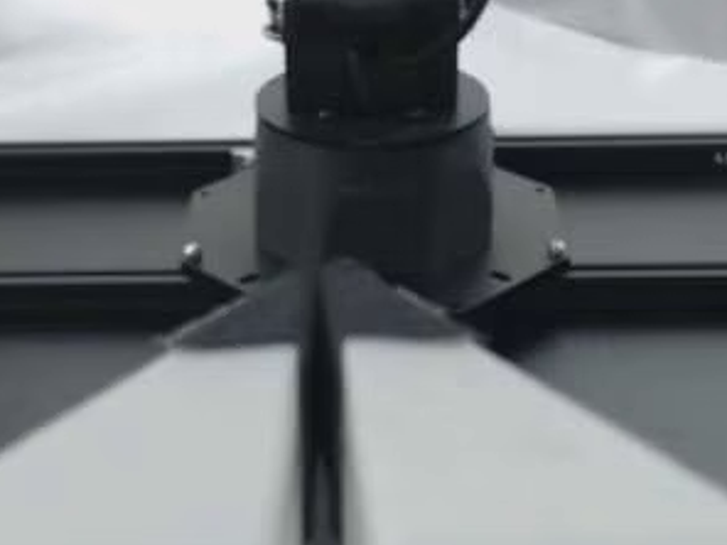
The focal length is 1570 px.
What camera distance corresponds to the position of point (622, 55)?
1.043 meters

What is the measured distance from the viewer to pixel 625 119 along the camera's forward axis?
953 millimetres

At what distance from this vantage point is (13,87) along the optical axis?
981 mm

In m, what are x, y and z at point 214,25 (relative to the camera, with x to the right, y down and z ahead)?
(-0.095, -0.158, 1.006)

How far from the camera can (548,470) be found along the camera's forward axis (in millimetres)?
79

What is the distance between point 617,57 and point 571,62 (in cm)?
3.2

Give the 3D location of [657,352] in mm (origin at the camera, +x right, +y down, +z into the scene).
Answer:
(131, 36, 706)

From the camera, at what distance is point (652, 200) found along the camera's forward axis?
84.7cm

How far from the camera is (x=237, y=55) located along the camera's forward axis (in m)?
1.015

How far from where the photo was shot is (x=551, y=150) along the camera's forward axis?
0.874 m

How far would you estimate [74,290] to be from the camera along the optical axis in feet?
2.379

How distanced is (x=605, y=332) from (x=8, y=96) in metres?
0.435

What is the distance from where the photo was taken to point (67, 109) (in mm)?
949

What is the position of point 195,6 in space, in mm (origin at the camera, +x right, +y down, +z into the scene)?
(-107, -170, 1000)
